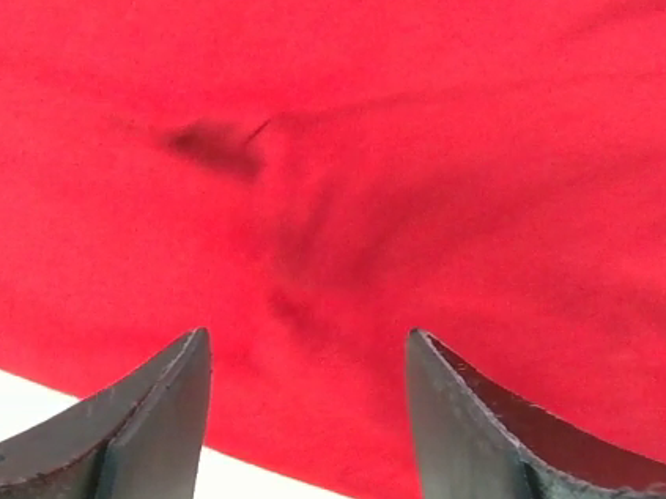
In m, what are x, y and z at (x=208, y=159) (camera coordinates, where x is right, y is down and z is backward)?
(-0.047, -0.034, -0.234)

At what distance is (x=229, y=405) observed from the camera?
0.850ft

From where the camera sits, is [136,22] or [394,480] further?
[394,480]

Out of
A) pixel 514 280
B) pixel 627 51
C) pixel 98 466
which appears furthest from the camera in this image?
pixel 514 280

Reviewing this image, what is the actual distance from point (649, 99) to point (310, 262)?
0.125m

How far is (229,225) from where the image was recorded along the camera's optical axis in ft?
0.784

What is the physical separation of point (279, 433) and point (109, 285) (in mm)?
96

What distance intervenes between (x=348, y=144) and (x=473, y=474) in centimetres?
14.8

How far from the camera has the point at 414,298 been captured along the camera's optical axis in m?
0.231

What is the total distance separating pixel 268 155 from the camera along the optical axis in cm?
22.8

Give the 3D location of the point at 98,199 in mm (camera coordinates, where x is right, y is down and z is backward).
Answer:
(-97, -21, -252)

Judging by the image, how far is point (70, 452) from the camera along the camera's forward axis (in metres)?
0.075

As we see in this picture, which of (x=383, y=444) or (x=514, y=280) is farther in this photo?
(x=383, y=444)

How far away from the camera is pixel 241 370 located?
0.254 metres

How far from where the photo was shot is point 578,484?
5.8 cm

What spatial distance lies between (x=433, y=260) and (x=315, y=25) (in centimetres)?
9.1

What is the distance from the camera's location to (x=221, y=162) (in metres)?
0.233

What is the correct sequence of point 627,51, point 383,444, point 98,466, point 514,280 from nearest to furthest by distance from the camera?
point 98,466 < point 627,51 < point 514,280 < point 383,444

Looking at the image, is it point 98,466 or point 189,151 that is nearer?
point 98,466

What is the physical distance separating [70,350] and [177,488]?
0.616 feet

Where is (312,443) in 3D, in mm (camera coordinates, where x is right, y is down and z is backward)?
(-9, 82, -258)

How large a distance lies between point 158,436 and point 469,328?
0.152 metres

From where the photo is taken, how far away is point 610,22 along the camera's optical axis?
0.631 feet
